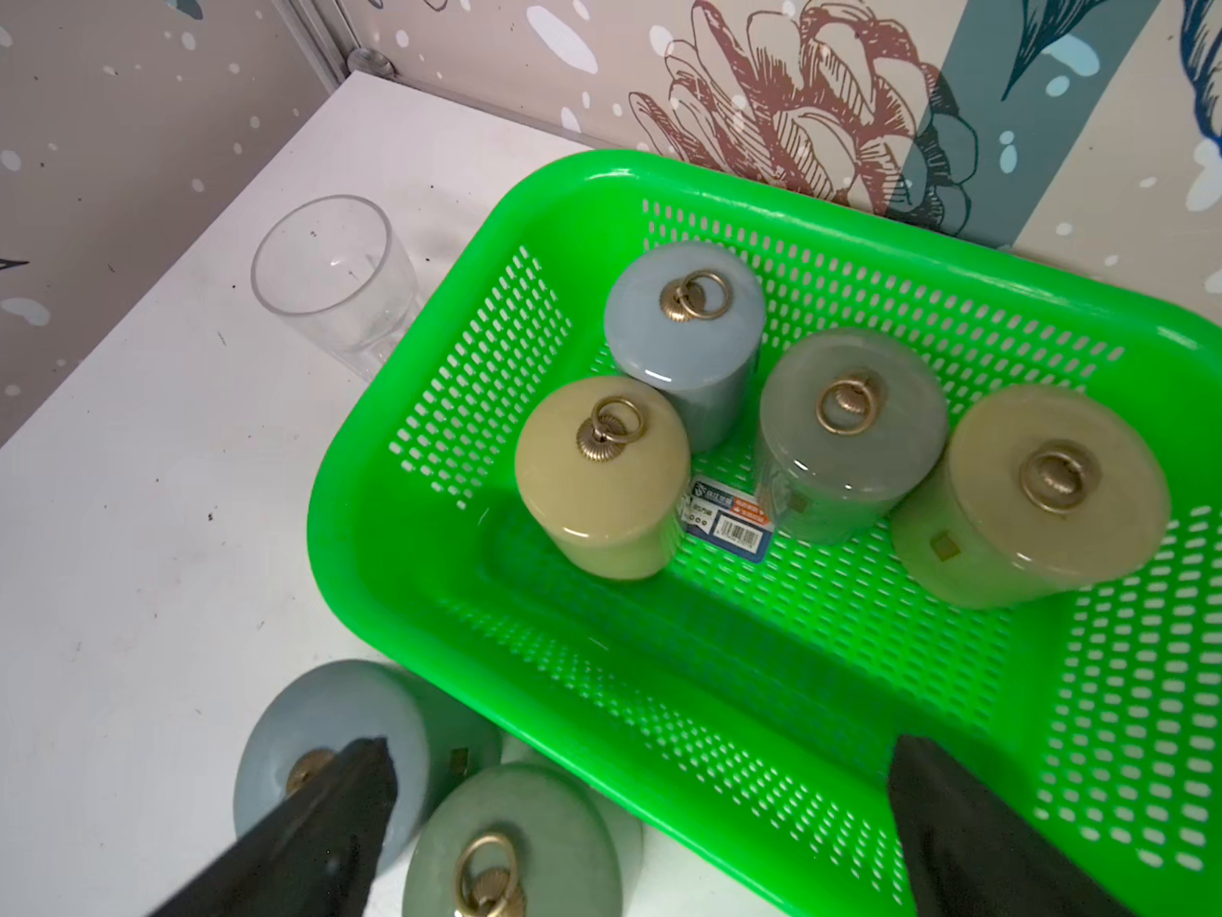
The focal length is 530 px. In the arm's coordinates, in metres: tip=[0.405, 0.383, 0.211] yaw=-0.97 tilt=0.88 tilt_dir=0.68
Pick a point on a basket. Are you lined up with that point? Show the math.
Basket: at (369, 584)
Going straight down, the gripper lands at: (664, 740)
Error right in the image ~ -0.122 m
Error up in the image ~ 0.053 m
Image right, in the arm's axes = (cos(yaw), sin(yaw)) = (cos(-0.97), sin(-0.97)) = (0.565, -0.825)
Image up, in the arm's axes = (-sin(yaw), cos(yaw)) = (0.825, 0.565)
Move = error right * image right + error up * image up = -0.122 * (0.565, -0.825) + 0.053 * (0.825, 0.565) = (-0.025, 0.131) m
Goal = tip + move = (0.405, 0.383) + (-0.025, 0.131) = (0.380, 0.514) m
Length of the move = sqrt((-0.025)**2 + 0.131**2) = 0.133 m
Lined up (within 0.02 m)? 0.133 >= 0.02, so no
